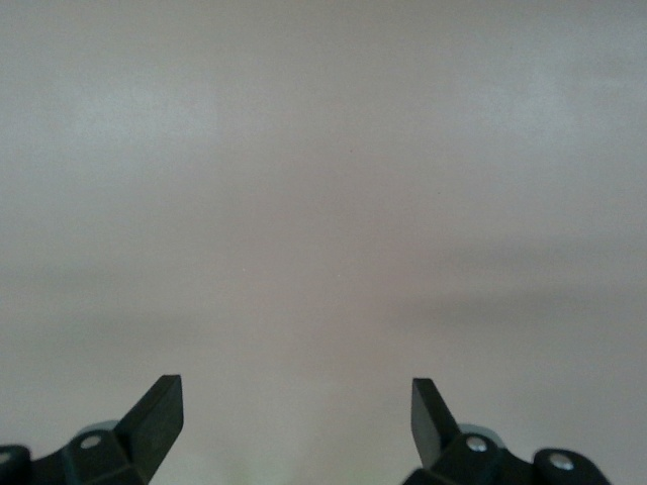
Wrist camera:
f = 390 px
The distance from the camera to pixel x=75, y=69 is 49.8 cm.
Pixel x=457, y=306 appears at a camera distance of 55.2 cm.
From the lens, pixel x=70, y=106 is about 50.8 cm away.
